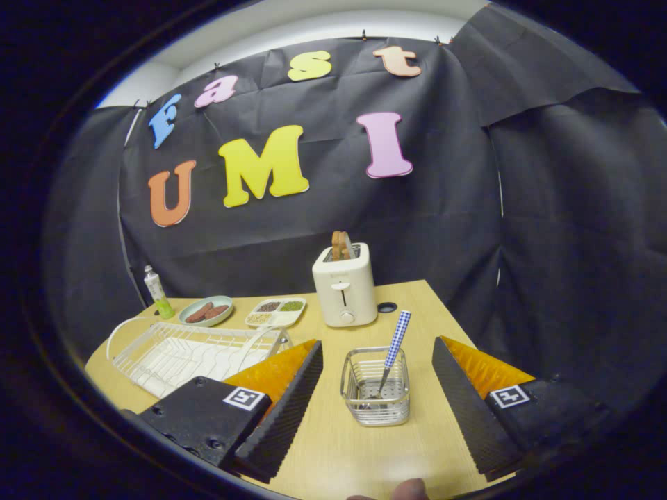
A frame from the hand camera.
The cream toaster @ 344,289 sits 455 millimetres from the camera.
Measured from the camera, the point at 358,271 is 452 millimetres away.
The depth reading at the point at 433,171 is 732 millimetres.
